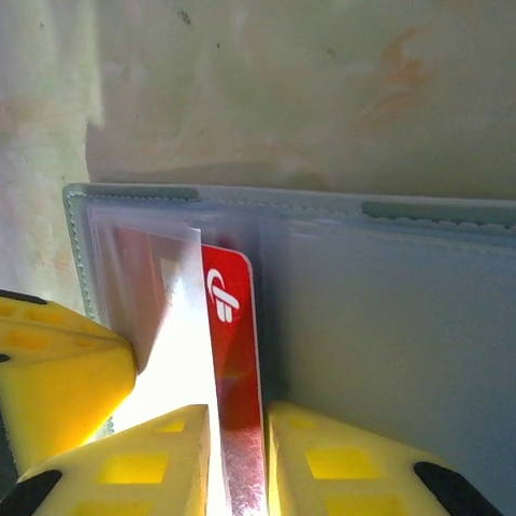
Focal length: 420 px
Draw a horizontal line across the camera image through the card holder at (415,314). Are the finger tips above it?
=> No.
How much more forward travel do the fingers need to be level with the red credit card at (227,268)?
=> Around 0.011 metres.
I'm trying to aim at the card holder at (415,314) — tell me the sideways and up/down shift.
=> Right: 0.031 metres; up: 0.033 metres.
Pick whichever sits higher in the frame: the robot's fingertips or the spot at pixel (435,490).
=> The robot's fingertips.
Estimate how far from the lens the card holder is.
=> Around 0.072 metres.
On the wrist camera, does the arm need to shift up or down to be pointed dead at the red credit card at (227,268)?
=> Up.
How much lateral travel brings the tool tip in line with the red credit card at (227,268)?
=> Left: 0.002 metres.
